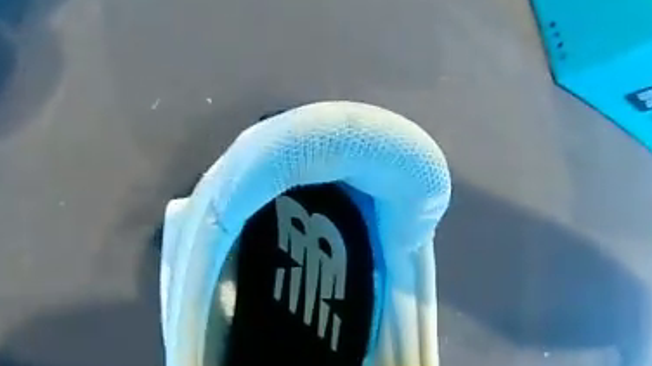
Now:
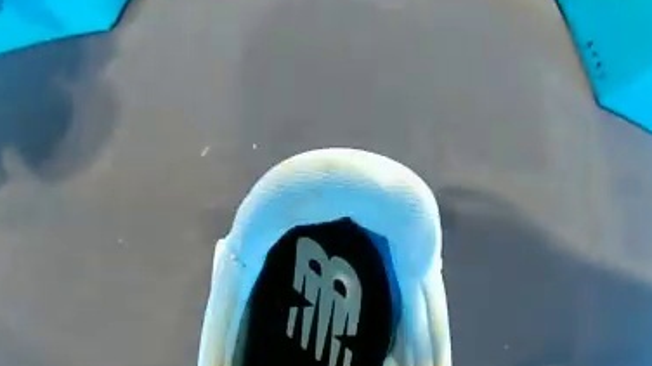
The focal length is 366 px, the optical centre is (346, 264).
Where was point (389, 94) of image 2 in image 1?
[351, 54]
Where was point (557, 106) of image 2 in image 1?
[514, 79]
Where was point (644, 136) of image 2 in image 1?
[595, 115]
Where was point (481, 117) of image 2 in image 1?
[440, 83]
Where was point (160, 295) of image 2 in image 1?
[108, 261]
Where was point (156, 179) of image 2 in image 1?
[104, 134]
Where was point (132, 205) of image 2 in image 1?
[78, 163]
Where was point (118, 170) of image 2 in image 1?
[64, 126]
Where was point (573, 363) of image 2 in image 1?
[520, 328]
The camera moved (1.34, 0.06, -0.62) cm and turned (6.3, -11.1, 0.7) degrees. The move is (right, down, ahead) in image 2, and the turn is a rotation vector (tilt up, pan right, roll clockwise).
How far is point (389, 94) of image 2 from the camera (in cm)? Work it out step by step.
Same point in image 1: (351, 54)
Lens distortion: too large to triangulate
Depth by eye ≈ 20.9 cm
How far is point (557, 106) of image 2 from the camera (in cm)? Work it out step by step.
Same point in image 1: (514, 79)
Lens distortion: too large to triangulate
Depth by eye ≈ 24.5 cm
